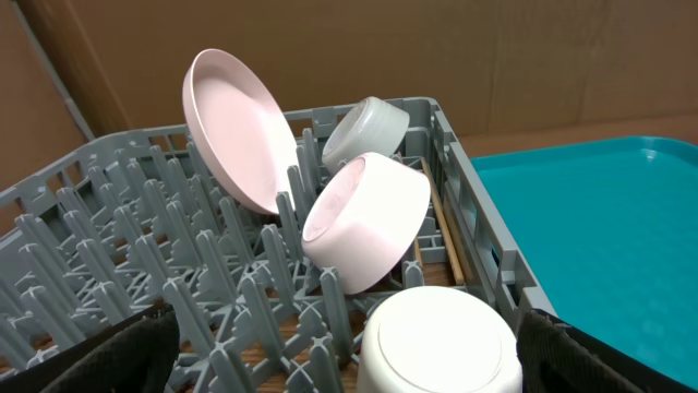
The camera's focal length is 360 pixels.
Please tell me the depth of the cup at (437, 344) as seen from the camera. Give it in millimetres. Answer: About 122 millimetres.
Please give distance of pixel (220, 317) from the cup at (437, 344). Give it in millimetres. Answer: About 233 millimetres.
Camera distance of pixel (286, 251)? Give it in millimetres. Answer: About 367 millimetres.
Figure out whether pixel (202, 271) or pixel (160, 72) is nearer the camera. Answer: Pixel (202, 271).
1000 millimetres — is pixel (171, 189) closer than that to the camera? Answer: Yes.
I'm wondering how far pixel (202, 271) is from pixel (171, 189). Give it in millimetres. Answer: About 202 millimetres.
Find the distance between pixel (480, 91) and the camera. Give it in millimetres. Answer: About 559 millimetres.
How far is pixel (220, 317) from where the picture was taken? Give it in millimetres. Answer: About 301 millimetres.
